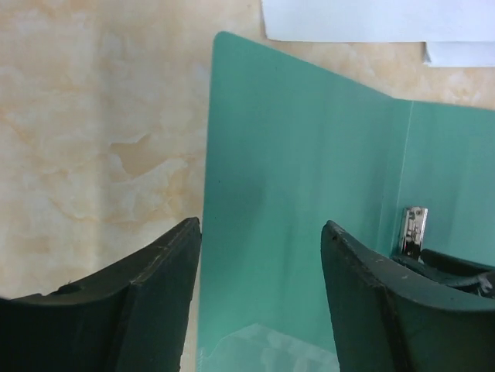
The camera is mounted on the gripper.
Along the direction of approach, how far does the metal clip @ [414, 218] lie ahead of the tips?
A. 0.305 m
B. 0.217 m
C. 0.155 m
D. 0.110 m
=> D
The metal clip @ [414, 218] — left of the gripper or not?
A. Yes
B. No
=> B
